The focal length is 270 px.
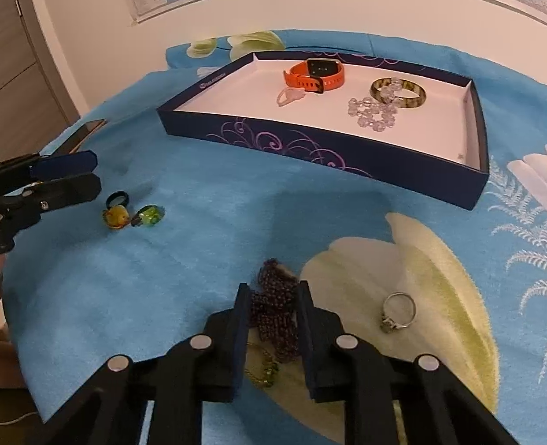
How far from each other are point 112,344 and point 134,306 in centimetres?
2.8

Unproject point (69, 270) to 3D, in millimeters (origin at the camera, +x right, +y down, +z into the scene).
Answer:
(-160, 37, 166)

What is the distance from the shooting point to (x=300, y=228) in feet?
0.517

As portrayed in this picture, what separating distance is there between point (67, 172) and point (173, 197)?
96 millimetres

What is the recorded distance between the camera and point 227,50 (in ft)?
1.426

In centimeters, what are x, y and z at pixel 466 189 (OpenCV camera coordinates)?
(11.8, -2.0, 13.4)

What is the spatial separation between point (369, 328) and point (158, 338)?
0.107m

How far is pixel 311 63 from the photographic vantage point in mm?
292

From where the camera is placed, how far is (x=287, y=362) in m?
0.109

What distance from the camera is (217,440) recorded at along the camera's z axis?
0.287ft

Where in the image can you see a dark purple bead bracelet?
(274,308)

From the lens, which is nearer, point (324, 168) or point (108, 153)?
point (324, 168)

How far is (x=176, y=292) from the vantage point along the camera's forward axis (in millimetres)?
142

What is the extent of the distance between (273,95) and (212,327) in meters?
0.266

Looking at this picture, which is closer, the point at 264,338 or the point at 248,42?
the point at 264,338

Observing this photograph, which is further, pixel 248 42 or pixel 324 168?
pixel 248 42

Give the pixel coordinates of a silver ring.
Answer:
(400, 311)

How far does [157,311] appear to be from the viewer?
0.135 metres

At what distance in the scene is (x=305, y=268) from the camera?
0.459 ft
